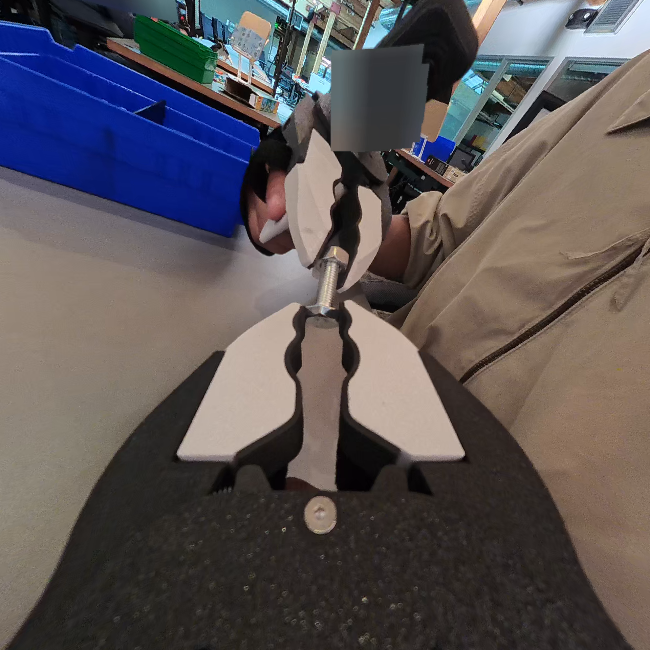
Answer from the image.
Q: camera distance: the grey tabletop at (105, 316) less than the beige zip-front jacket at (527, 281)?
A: yes
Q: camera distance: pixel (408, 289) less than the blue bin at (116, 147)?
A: no
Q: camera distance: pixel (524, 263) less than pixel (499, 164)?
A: yes
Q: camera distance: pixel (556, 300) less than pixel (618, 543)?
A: no
